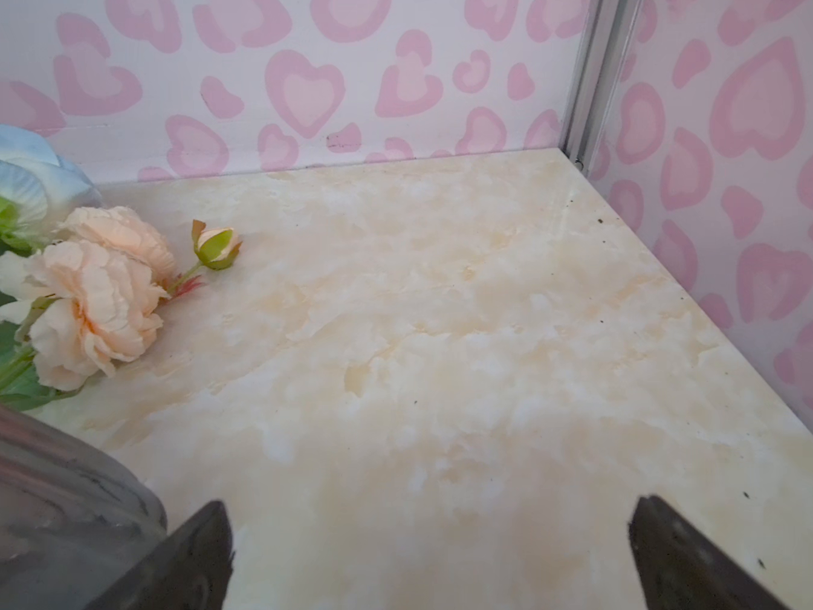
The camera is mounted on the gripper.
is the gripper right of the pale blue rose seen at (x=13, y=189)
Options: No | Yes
Yes

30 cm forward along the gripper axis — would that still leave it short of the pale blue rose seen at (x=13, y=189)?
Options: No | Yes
No

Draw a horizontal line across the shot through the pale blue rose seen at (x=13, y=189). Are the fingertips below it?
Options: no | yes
yes

